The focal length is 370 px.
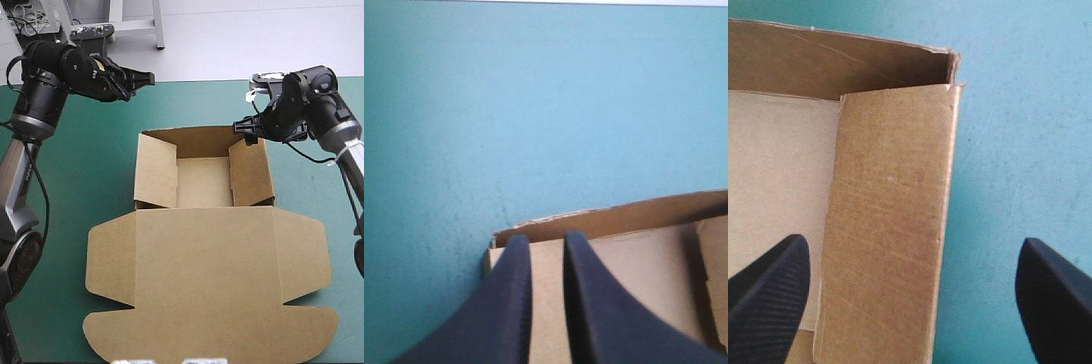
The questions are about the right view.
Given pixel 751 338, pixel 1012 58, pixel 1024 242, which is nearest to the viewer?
pixel 751 338

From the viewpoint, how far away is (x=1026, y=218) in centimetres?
27.9

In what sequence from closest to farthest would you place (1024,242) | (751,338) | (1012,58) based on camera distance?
(751,338), (1024,242), (1012,58)

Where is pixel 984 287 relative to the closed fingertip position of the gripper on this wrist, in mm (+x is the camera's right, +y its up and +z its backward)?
(54, -52, -160)

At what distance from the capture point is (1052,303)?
9.7cm

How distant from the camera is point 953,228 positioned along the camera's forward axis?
284mm

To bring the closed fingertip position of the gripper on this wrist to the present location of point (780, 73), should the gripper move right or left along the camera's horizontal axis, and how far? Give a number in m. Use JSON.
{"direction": "left", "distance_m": 0.082}

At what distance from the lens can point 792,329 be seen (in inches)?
4.36

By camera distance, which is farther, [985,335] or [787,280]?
[985,335]

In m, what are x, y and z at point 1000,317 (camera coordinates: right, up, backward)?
(0.067, -0.100, -0.284)

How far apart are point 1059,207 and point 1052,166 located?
0.030 meters

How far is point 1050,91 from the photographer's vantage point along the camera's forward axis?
274 millimetres

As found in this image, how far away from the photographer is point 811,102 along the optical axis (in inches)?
11.19

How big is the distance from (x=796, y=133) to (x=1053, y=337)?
0.239 metres

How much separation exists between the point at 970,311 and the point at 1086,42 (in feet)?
0.703

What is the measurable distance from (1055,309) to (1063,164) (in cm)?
20.0

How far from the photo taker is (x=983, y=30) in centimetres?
27.5

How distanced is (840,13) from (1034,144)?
177mm

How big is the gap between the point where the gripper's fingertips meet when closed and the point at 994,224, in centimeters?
16.9

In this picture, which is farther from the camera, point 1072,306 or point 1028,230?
point 1028,230

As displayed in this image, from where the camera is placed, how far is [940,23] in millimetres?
277

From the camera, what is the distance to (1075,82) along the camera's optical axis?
0.273m

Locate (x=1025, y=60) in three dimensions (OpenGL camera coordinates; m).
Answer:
(0.085, 0.089, -0.274)

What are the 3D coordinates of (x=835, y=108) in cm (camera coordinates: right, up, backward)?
(-5.7, 5.6, -28.2)

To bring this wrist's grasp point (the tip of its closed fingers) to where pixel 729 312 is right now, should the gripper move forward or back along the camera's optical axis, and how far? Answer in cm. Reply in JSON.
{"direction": "back", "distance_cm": 4.7}

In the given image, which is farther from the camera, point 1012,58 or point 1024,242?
point 1012,58
